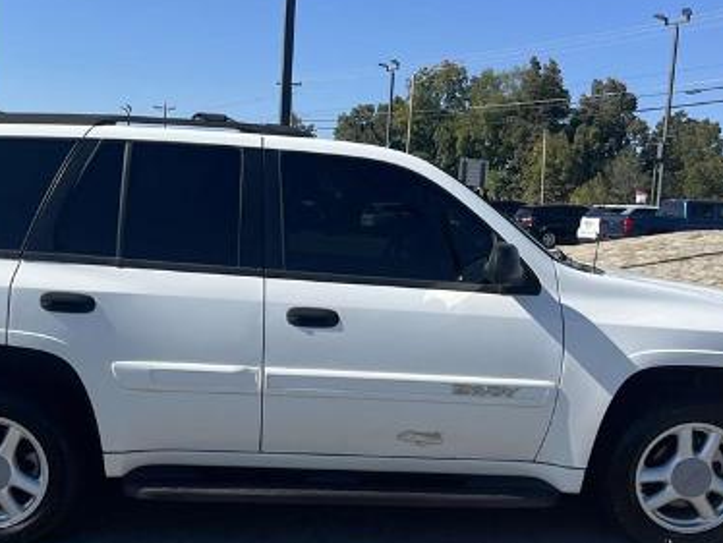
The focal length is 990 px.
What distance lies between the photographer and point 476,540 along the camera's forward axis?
476cm

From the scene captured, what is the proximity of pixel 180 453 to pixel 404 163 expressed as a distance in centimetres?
168

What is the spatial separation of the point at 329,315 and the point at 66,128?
149 cm

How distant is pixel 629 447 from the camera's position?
4.56m

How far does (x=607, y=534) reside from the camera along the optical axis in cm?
494

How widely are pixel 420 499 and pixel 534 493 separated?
1.70 feet

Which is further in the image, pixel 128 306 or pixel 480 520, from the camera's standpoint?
pixel 480 520

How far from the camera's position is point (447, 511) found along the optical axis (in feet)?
16.9

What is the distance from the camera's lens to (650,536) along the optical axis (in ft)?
15.2

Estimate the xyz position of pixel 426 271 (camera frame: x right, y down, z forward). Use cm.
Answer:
(29, 0, 450)

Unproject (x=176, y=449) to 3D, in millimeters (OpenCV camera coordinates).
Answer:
(-829, 798, 4385)

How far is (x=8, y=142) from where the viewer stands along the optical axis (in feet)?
14.6

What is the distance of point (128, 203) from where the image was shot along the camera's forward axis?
444cm

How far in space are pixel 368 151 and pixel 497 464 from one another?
5.11ft

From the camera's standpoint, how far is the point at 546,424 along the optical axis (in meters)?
4.48

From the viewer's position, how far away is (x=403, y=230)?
4.54 meters

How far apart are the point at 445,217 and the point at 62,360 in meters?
1.83

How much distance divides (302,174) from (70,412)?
1516mm

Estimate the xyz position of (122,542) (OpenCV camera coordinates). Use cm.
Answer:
(-112, 127, 452)
